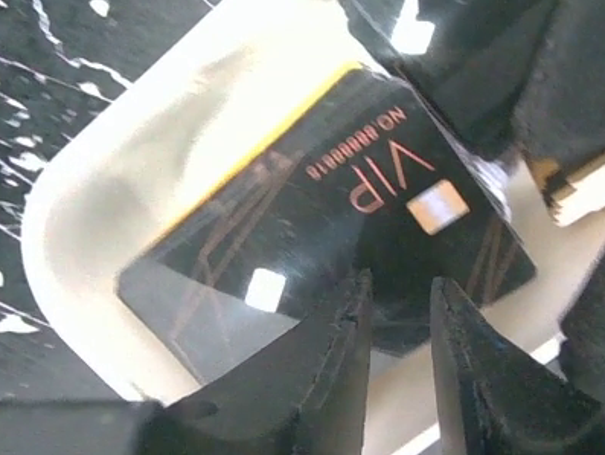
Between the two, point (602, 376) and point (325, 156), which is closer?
point (602, 376)

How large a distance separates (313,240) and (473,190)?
3.8 cm

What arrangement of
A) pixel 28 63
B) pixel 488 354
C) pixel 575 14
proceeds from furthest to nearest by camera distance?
pixel 28 63, pixel 575 14, pixel 488 354

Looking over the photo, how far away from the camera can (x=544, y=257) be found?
15.3cm

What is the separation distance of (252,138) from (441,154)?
0.162 feet

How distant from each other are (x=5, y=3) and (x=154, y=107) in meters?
0.113

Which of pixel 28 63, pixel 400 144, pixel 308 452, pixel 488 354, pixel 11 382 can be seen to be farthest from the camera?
pixel 11 382

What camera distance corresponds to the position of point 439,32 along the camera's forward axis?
0.159m

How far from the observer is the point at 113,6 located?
0.218 metres

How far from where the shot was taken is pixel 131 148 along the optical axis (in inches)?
5.94

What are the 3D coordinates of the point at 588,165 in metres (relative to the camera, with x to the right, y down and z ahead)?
(0.069, -0.015, 0.151)

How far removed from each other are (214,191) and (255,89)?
28 mm

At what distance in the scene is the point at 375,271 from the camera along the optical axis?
15.1 cm

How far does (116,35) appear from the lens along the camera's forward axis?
8.69 inches

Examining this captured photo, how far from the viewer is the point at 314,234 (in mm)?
151

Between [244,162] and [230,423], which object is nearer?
[230,423]

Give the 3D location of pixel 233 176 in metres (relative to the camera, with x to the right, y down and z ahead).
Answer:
(-0.015, -0.012, 0.158)

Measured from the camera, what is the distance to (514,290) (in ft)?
0.483

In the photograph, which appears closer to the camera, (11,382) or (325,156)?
(325,156)

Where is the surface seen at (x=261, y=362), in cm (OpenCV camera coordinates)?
(-0.5, 1.9, 9.5)

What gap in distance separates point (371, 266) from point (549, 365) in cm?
4.5

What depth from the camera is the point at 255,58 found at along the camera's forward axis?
0.163 metres

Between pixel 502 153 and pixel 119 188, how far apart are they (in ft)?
0.311
